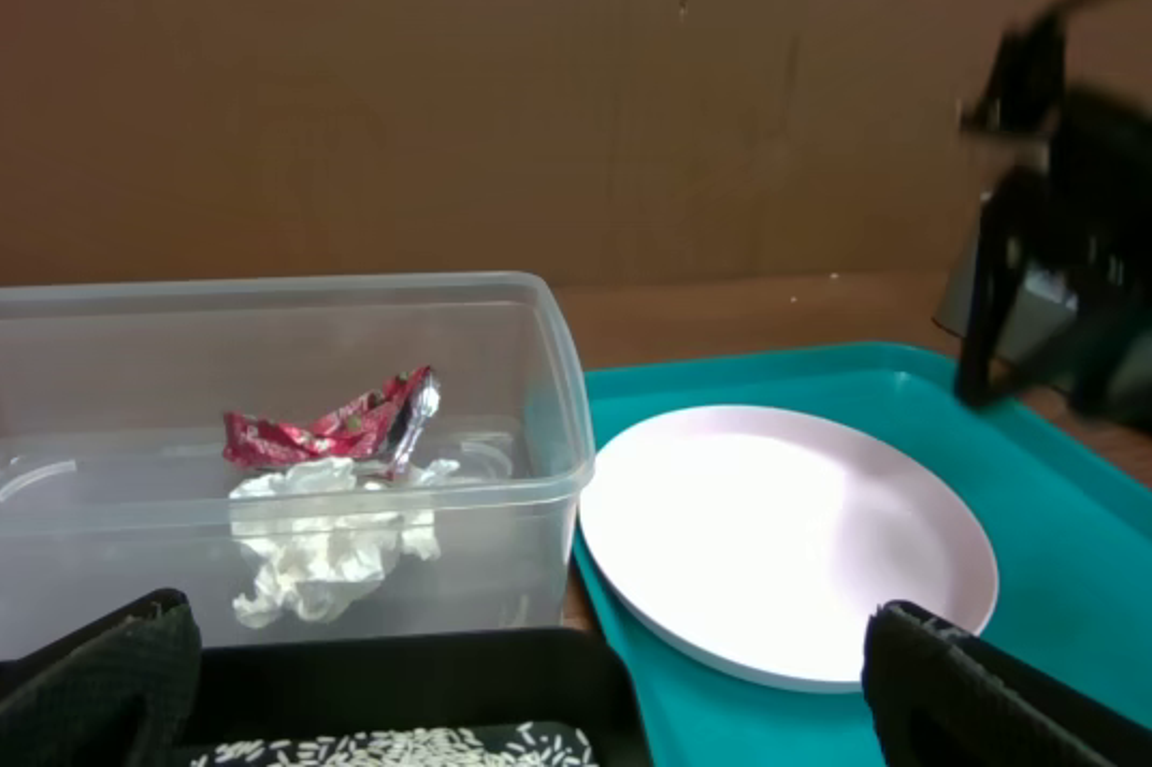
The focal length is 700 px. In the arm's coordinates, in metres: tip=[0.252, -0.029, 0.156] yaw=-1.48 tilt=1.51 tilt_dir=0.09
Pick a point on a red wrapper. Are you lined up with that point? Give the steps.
Red wrapper: at (349, 435)
Going straight down, the gripper lands: below the image
Offset right in the image ≈ -0.086 m
Offset up in the image ≈ 0.212 m
Image right, in the arm's axes = (cos(yaw), sin(yaw)) = (cos(-1.48), sin(-1.48)) = (0.091, -0.996)
Image up, in the arm's axes = (-sin(yaw), cos(yaw)) = (0.996, 0.091)
Move = offset right * image right + offset up * image up = -0.086 * (0.091, -0.996) + 0.212 * (0.996, 0.091) = (0.203, 0.105) m
Goal = tip + move = (0.252, -0.029) + (0.203, 0.105) = (0.455, 0.076) m
Distance to move = sqrt(0.203^2 + 0.105^2) = 0.229 m
Lined up (within 0.02 m)? 0.229 >= 0.02, so no
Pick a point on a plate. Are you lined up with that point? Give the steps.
Plate: at (770, 523)
Going straight down, the gripper lands: below the image
Offset right in the image ≈ 0.121 m
Offset up in the image ≈ 0.200 m
Image right, in the arm's axes = (cos(yaw), sin(yaw)) = (cos(-1.48), sin(-1.48)) = (0.091, -0.996)
Image up, in the arm's axes = (-sin(yaw), cos(yaw)) = (0.996, 0.091)
Move = offset right * image right + offset up * image up = 0.121 * (0.091, -0.996) + 0.200 * (0.996, 0.091) = (0.210, -0.102) m
Goal = tip + move = (0.252, -0.029) + (0.210, -0.102) = (0.462, -0.131) m
Distance to move = sqrt(0.210^2 + (-0.102)^2) = 0.233 m
Lined up (within 0.02 m)? 0.233 >= 0.02, so no
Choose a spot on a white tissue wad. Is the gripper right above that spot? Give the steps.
White tissue wad: at (325, 555)
Going straight down, the gripper lands: below the image
Offset right in the image ≈ -0.068 m
Offset up in the image ≈ 0.108 m
Image right, in the arm's axes = (cos(yaw), sin(yaw)) = (cos(-1.48), sin(-1.48)) = (0.091, -0.996)
Image up, in the arm's axes = (-sin(yaw), cos(yaw)) = (0.996, 0.091)
Move = offset right * image right + offset up * image up = -0.068 * (0.091, -0.996) + 0.108 * (0.996, 0.091) = (0.101, 0.078) m
Goal = tip + move = (0.252, -0.029) + (0.101, 0.078) = (0.353, 0.049) m
Distance to move = sqrt(0.101^2 + 0.078^2) = 0.128 m
Lined up (within 0.02 m)? 0.128 >= 0.02, so no
